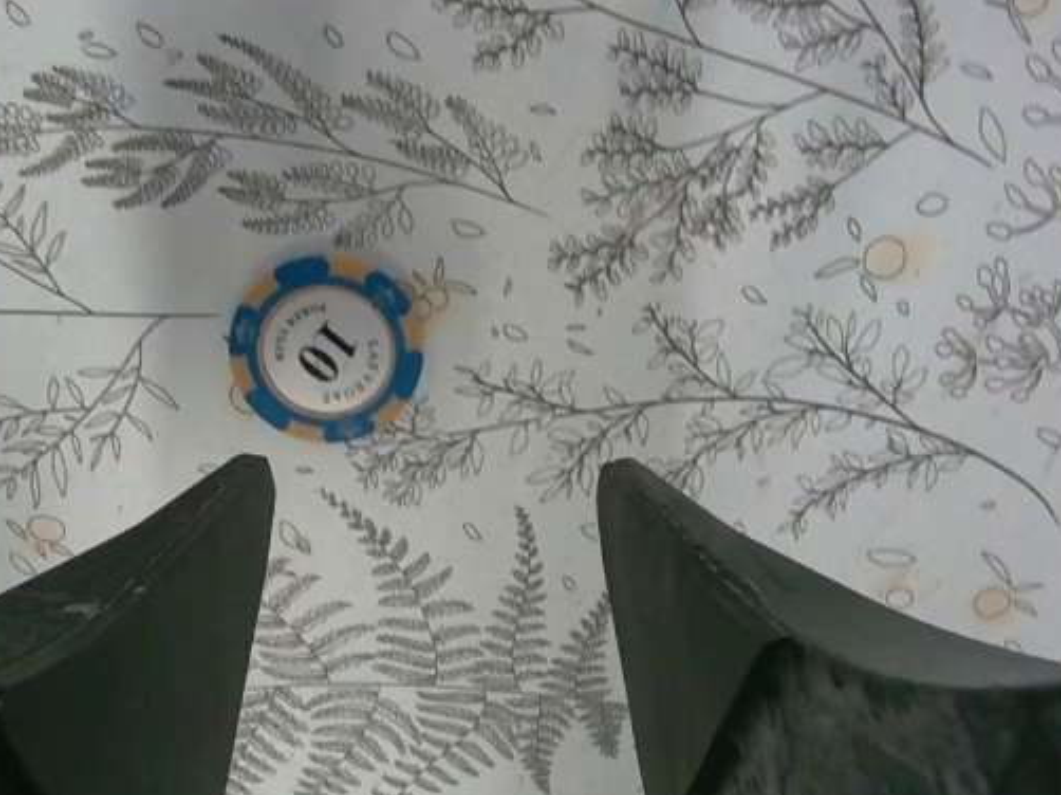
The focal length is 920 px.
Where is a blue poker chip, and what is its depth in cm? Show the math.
Pixel: (326, 326)
Edges: (229, 347), (421, 347)
Size in the image = 421 - 229 = 192 px
Physical size ≈ 3.9 cm
Depth = focal length × physical size / size in the image = 920 × 3.9 / 192 = 18.7 cm
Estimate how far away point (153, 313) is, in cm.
18.7
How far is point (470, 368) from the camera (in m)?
0.19
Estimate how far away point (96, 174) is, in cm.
17.8
